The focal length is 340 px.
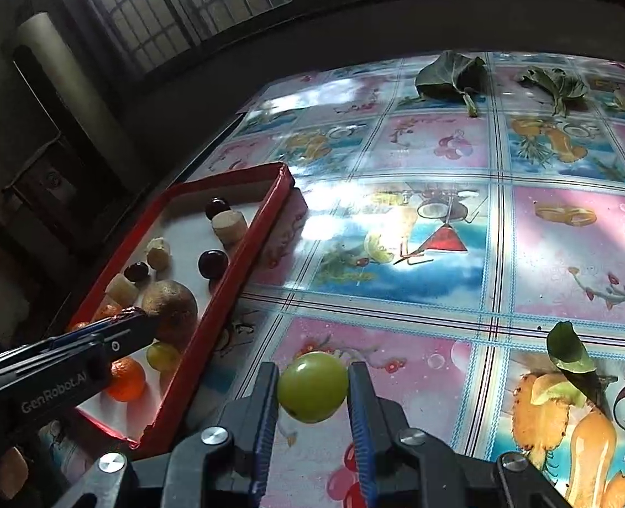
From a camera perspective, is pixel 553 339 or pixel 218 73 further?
pixel 218 73

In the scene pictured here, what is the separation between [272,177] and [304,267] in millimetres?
136

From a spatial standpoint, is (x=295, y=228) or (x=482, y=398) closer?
(x=482, y=398)

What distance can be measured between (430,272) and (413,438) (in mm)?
165

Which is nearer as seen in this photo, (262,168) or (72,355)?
(72,355)

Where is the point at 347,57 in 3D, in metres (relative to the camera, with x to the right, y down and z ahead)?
(0.141, -0.809, 1.220)

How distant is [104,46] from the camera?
1.550 m

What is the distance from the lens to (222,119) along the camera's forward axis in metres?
1.627

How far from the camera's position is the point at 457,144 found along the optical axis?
1.027ft

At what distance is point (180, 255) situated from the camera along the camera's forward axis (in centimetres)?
34.9

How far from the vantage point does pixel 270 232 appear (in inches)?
12.51

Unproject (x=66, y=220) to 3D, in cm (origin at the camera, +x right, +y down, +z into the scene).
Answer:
(-124.7, -20.2, 139.3)

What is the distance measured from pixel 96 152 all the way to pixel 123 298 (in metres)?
1.725

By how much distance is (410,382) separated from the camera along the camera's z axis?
173 mm

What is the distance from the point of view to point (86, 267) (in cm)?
147.6

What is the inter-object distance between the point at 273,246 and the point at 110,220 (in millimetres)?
1416

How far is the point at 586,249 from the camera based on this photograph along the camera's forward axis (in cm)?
18.1

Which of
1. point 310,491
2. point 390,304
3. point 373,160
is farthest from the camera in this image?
point 373,160

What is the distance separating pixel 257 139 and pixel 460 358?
1.474 feet

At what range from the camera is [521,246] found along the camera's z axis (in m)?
0.205

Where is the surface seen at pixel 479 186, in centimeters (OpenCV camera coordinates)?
(14.0, -6.0, 26.0)

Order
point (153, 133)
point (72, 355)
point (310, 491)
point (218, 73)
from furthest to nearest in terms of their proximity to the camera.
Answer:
point (153, 133)
point (218, 73)
point (310, 491)
point (72, 355)

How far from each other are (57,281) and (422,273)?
206.5 centimetres
